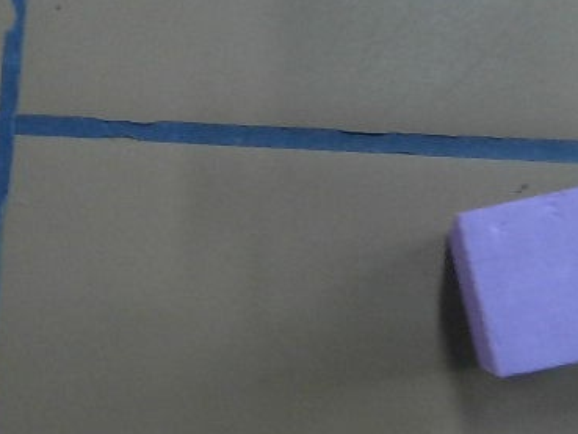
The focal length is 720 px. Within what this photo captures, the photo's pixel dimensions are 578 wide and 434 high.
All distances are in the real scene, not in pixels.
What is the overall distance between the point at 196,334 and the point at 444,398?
0.373 feet

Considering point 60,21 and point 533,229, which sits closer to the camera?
point 533,229

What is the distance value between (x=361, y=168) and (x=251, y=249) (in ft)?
0.20

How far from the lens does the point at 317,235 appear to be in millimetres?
325

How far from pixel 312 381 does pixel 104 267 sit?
10.9 centimetres

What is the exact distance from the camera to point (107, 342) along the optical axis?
0.33 m

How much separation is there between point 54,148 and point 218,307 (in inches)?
4.29

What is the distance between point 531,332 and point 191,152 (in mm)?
173

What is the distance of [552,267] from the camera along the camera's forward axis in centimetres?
25.0

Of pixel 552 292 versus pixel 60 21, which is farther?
pixel 60 21

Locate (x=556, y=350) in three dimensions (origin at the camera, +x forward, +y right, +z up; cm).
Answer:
(24.5, 9.3, -4.6)

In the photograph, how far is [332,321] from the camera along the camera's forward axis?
1.046 ft

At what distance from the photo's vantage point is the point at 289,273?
0.33 meters

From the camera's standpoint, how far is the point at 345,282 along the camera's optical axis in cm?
32.0

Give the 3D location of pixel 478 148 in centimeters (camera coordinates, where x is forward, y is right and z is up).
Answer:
(31.8, 8.4, 3.1)

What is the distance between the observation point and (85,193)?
0.34 metres

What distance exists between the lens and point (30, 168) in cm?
35.0

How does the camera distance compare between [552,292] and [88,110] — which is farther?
[88,110]

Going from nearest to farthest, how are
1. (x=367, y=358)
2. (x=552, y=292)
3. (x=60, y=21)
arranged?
(x=552, y=292), (x=367, y=358), (x=60, y=21)

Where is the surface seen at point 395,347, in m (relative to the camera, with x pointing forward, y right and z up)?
(0.313, 0.047, -0.057)

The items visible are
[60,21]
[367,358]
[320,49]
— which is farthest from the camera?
[60,21]

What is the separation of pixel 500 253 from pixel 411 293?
69 mm

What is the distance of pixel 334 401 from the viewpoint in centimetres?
31.4
